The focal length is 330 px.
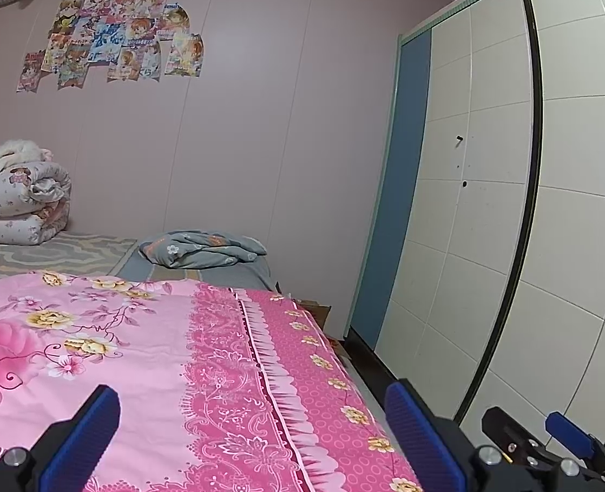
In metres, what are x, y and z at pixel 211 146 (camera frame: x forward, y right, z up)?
(1.770, -0.489, 0.573)

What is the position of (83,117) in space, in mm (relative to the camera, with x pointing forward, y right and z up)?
(1552, -1235, 818)

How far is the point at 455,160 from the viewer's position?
1.346 m

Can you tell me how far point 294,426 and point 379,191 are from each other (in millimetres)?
1782

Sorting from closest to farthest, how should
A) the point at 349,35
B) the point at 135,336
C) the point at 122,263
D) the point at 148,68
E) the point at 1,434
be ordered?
the point at 1,434, the point at 135,336, the point at 122,263, the point at 148,68, the point at 349,35

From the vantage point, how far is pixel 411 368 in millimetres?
1390

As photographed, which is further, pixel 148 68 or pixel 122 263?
pixel 148 68

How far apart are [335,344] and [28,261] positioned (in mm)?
1585

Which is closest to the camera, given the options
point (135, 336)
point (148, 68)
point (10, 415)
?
point (10, 415)

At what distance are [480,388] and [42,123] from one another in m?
2.576

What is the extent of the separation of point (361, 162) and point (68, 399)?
191.9 centimetres

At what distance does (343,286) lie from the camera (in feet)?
6.817

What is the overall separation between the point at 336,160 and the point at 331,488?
182.5 centimetres

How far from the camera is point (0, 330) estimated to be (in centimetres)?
39.4

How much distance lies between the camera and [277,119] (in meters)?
1.825

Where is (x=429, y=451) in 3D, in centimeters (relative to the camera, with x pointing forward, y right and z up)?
(7.6, 3.8, -5.5)

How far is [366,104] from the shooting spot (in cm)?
192.5

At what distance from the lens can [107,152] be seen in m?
1.629

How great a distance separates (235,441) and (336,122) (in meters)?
1.857

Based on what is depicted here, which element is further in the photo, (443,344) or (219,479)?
(443,344)

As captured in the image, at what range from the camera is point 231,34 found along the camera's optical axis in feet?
5.483

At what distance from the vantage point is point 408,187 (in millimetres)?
1714

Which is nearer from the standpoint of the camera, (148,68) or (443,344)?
(443,344)
